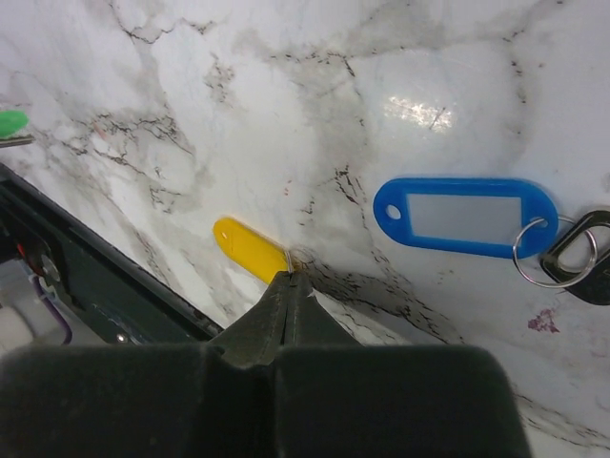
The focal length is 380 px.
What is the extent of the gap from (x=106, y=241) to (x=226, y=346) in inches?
9.56

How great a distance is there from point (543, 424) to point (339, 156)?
0.355ft

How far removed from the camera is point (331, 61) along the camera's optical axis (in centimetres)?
10.6

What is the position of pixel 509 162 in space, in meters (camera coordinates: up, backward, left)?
(0.017, -0.091, -0.050)

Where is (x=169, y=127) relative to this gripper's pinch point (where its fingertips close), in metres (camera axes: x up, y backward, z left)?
(0.065, -0.016, 0.055)

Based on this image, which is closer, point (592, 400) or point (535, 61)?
point (535, 61)

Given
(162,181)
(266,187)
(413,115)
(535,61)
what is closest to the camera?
(535,61)

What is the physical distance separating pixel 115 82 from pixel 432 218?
15.6cm

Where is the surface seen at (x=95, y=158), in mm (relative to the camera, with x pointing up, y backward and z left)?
(43, -220, 126)

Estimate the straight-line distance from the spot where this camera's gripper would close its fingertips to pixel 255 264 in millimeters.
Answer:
24

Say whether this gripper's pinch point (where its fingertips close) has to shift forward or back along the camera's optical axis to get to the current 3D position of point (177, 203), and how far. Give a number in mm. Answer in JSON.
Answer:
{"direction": "forward", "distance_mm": 39}

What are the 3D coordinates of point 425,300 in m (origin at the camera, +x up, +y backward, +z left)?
(-0.023, -0.125, -0.039)

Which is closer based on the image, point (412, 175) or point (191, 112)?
point (412, 175)

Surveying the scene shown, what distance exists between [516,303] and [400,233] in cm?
3.8

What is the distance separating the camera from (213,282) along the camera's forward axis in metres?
0.20

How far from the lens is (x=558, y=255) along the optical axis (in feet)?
0.30

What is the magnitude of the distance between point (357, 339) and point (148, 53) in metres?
0.14

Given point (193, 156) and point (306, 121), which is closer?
point (306, 121)

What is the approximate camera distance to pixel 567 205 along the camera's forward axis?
0.09 metres

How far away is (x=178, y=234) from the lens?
202mm

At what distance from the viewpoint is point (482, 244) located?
10.3cm

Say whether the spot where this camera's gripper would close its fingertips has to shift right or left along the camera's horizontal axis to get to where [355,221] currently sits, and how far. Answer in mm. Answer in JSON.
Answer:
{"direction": "right", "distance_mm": 22}

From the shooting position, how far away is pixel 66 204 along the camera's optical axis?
0.28m

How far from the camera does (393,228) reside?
0.386ft

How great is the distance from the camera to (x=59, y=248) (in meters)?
0.34

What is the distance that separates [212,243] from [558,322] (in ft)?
0.47

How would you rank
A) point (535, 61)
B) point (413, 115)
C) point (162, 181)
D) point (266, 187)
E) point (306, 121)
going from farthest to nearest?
1. point (162, 181)
2. point (266, 187)
3. point (306, 121)
4. point (413, 115)
5. point (535, 61)
